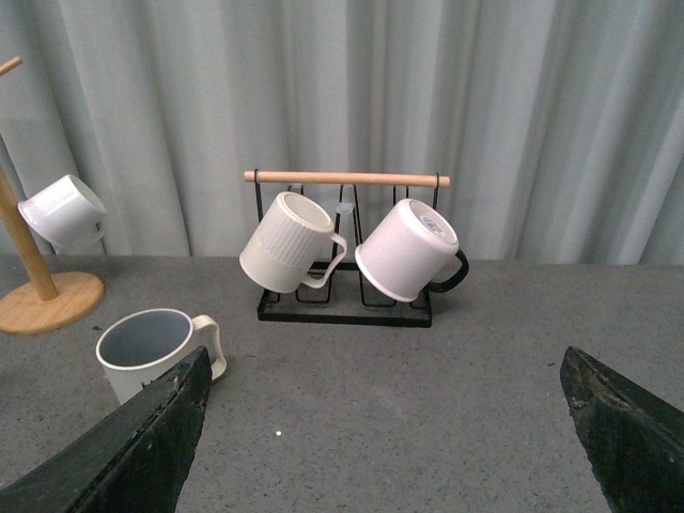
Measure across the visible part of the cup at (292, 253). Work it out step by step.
Real size ≈ 11.4 cm
Edge pixels: (269, 290), (321, 209)
Size in the image = √((321 − 269)² + (290 − 209)²) = 96 px
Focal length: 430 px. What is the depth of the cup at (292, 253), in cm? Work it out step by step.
Distance = focal length × real size / size in the image = 430 × 11.4 / 96 = 51.1 cm
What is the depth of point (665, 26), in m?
0.530
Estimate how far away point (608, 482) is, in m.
0.084
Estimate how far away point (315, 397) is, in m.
0.448
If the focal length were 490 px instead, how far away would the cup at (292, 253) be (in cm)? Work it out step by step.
Distance = focal length × real size / size in the image = 490 × 11.4 / 96 = 58.2 cm
